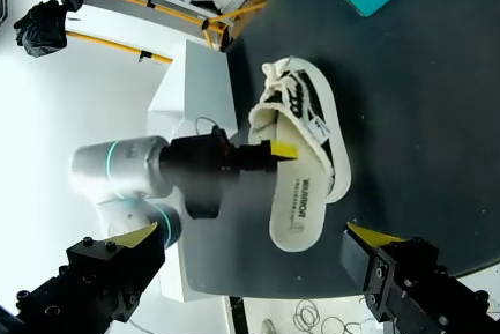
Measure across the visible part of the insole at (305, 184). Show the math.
Actual span ≈ 6.5 cm
Endpoints: (277, 182), (327, 186)
Span in pixels = sqrt((327 - 277)^2 + (186 - 182)^2) = 50 px
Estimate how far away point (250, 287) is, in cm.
45.1
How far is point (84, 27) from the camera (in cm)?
155.6
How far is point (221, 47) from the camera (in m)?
2.290
